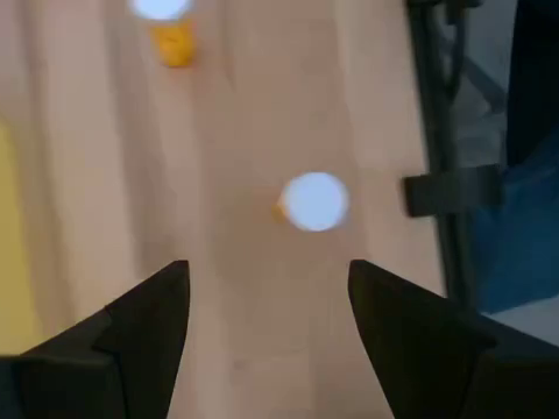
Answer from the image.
**Determine the physical width of the white cap at (316, 193). Use centimetres. Reply in plain English.**
Width-wise, the white cap at (316, 193) comes in at 2.9 cm.

**Report the depth value at the white cap at (316, 193). Use centimetres. Reply in plain English.**
The distance from the camera to the white cap at (316, 193) is 16.6 cm.

